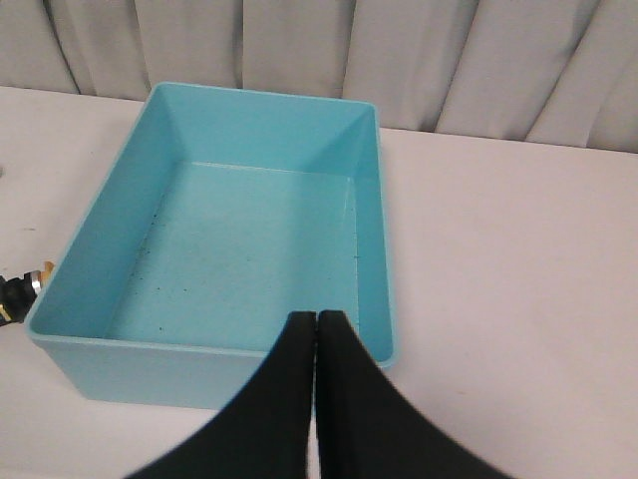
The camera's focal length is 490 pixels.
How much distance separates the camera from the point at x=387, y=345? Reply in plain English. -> The point at x=387, y=345 sits about 13.4 in away.
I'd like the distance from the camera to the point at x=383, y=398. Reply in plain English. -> The camera is 3.0 in from the point at x=383, y=398.
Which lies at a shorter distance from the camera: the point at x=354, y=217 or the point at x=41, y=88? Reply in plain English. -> The point at x=354, y=217, by the look of it.
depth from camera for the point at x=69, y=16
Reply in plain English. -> The point at x=69, y=16 sits about 23.1 in away.
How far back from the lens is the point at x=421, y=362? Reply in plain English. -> The point at x=421, y=362 sits about 17.0 in away.
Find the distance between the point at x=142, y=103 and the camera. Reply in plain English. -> It's roughly 26.4 in from the lens.
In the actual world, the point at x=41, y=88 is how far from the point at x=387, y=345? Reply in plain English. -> Approximately 23.3 in.
